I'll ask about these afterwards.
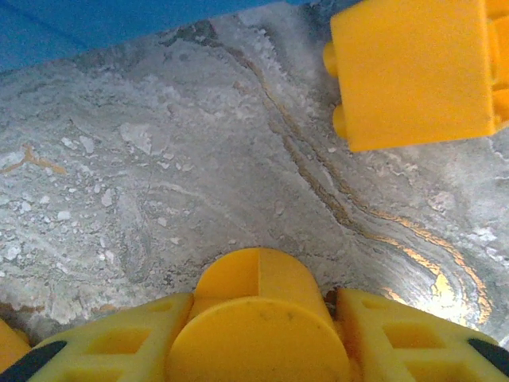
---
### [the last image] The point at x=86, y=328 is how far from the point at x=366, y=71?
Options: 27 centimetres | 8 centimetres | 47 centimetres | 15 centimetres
8 centimetres

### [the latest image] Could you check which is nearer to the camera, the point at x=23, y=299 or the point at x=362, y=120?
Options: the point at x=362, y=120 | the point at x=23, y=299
the point at x=362, y=120

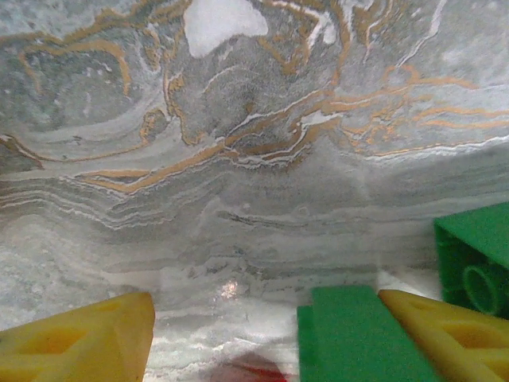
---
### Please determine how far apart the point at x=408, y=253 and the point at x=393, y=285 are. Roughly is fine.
1 centimetre

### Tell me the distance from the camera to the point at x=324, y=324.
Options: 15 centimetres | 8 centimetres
8 centimetres

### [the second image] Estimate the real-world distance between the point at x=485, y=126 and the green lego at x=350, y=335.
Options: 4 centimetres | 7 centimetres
7 centimetres

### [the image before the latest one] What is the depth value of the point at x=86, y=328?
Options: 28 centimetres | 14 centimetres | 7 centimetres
7 centimetres

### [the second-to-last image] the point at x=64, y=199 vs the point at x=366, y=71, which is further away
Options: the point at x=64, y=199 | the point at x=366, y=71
the point at x=64, y=199

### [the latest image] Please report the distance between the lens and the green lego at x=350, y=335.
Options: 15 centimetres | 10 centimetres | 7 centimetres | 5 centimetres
7 centimetres

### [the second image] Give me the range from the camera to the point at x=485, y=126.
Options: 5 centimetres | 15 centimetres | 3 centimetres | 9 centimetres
9 centimetres

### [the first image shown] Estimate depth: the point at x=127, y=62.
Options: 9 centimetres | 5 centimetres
9 centimetres

